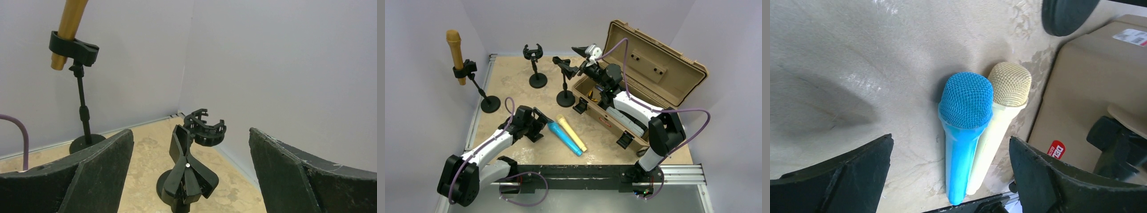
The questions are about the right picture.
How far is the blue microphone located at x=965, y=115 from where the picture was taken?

6.1 in

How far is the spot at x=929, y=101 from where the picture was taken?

7.0 in

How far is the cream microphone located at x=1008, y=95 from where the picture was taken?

7.1 in

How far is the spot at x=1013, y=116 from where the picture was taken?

8.0 in

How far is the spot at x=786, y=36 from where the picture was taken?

3.7 in

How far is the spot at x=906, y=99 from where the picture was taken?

6.3 in

